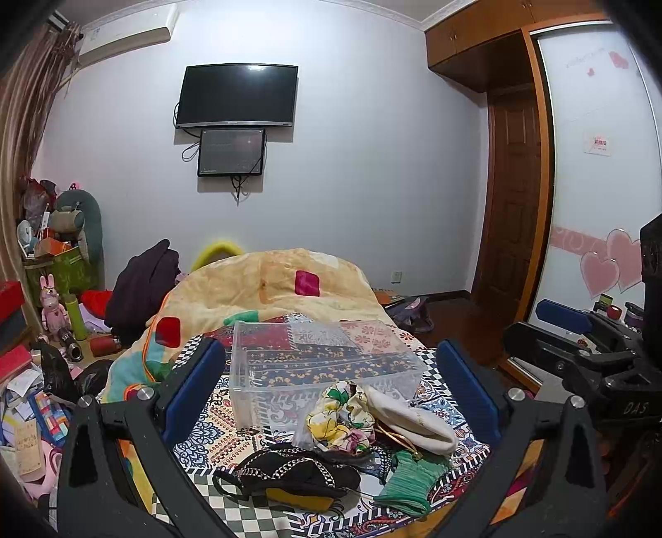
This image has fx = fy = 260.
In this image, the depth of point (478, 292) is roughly 2.14 meters.
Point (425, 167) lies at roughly 1.79 meters from the camera.
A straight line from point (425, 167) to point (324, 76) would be 1.03 meters long.
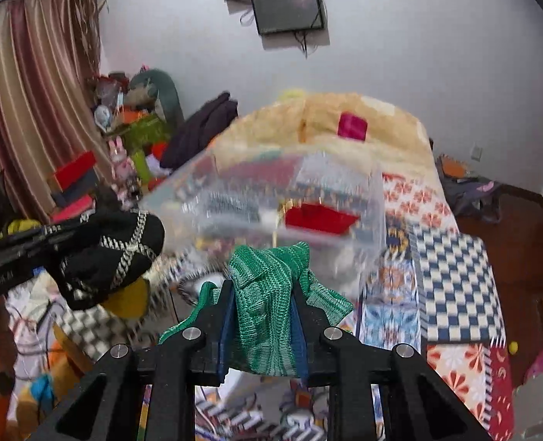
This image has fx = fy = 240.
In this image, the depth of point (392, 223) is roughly 0.30 meters.
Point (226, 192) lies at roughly 0.39 meters from the camera.
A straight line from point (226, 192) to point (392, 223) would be 0.26 meters long.
